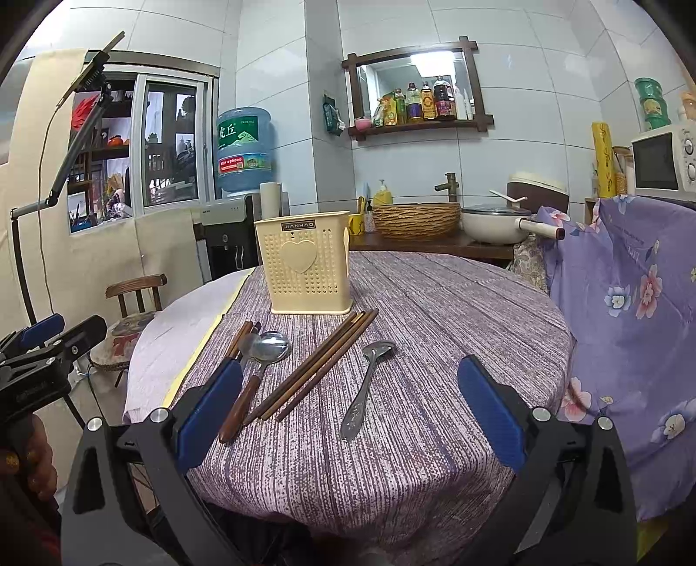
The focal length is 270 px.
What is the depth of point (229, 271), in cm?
114.6
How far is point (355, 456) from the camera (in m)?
0.164
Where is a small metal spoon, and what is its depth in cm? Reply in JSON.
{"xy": [353, 417], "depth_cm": 20.4}
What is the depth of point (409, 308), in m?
0.415
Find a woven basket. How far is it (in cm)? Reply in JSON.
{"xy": [431, 220], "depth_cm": 94.4}
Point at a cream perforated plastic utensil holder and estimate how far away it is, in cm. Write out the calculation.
Pixel: (305, 248)
Edge pixels: (301, 215), (309, 313)
Apparent size = √((309 - 301)² + (313 - 215)²) = 98 px
Actual size ≈ 15.5 cm
Distance from the camera = focal length · actual size / apparent size = 270 · 15.5 / 98 = 42.7 cm
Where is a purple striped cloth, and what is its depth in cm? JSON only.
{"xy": [419, 480], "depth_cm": 13.7}
